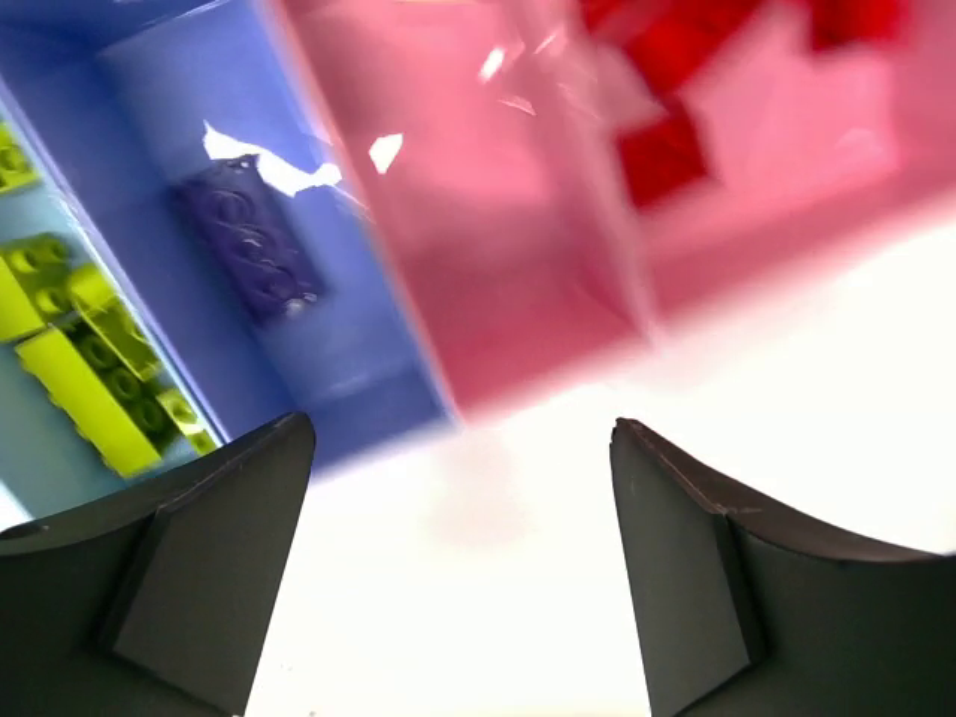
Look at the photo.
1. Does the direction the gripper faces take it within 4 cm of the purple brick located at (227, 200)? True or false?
false
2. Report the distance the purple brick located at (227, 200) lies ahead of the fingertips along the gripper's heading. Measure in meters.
0.117 m
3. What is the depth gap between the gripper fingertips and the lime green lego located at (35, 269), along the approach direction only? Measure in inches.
3.1 in
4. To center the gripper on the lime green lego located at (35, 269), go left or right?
left
